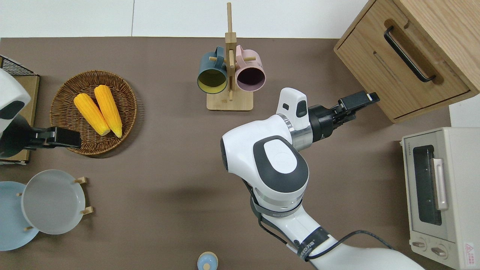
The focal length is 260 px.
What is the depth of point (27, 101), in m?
0.37
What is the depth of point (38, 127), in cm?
45.5
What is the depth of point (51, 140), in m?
0.43
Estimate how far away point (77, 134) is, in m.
0.48
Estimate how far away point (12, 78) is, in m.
0.36
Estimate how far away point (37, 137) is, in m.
0.44
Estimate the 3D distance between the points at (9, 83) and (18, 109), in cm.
3.6
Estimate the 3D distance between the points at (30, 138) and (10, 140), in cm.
3.4
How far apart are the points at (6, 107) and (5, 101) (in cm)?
0.7
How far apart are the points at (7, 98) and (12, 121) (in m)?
0.06
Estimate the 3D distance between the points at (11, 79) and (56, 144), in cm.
14.7
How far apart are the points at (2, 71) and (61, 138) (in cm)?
13.0
